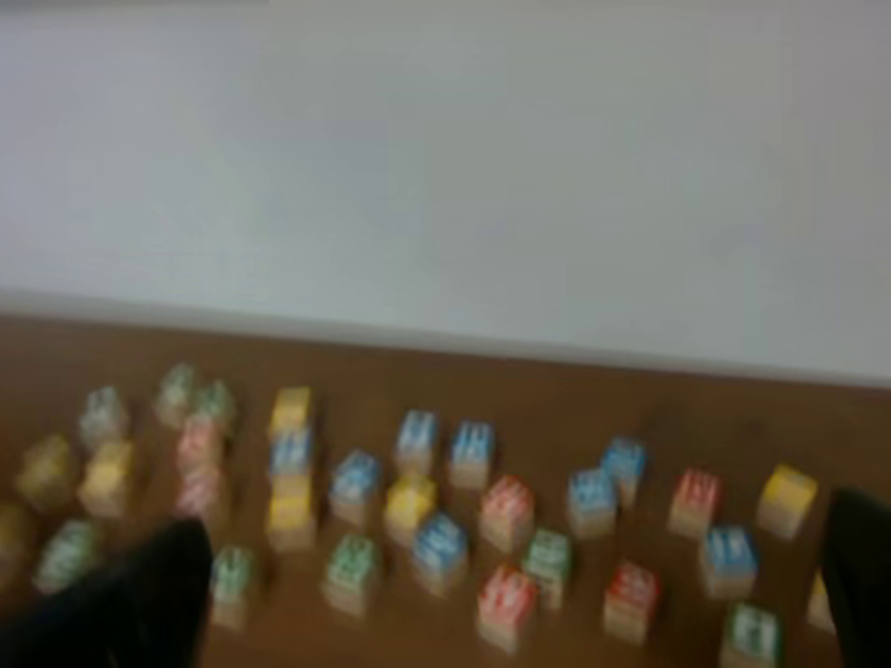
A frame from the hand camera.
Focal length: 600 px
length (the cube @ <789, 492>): 2.0 inches.
